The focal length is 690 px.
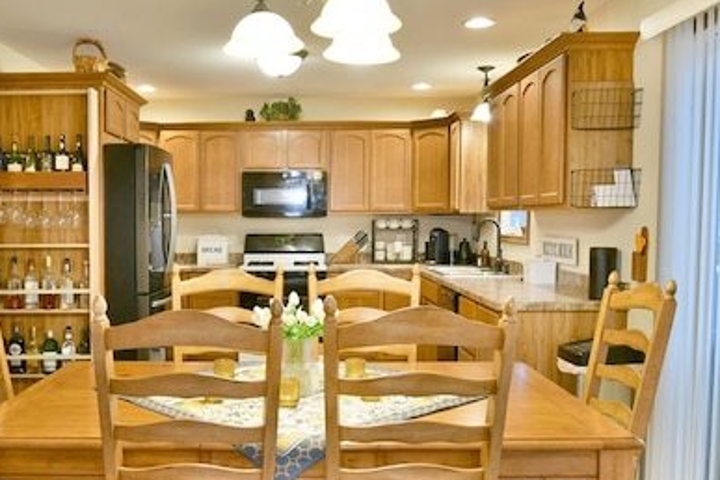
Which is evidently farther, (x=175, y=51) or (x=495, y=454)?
(x=175, y=51)

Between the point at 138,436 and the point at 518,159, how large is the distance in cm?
311

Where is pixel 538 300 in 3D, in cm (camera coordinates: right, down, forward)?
(86, 30, 349)

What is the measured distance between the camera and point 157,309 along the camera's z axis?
4.16 meters

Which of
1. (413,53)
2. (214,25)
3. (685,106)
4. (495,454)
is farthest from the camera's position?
(413,53)

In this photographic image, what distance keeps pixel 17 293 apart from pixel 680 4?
140 inches

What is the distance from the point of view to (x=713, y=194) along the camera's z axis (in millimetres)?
2728

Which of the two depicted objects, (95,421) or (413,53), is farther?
(413,53)

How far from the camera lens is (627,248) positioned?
11.1 feet

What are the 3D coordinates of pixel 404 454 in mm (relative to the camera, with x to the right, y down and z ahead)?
(107, 528, 1710)

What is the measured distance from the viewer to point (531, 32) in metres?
4.11

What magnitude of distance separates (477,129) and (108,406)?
4.55 metres

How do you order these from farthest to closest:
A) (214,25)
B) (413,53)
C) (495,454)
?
(413,53) > (214,25) > (495,454)

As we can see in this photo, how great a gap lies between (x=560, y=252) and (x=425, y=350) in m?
1.47

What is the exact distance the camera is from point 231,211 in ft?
19.3

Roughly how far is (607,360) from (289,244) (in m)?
3.36

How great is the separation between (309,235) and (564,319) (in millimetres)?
3085

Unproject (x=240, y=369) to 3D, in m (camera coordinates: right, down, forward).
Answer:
(-0.40, 0.43, 2.27)

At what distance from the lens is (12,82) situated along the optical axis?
383cm

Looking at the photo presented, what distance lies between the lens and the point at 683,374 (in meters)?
2.91

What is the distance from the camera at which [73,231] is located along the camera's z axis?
157 inches

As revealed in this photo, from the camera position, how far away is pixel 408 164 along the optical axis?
598 cm

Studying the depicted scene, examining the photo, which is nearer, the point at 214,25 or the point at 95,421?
the point at 95,421
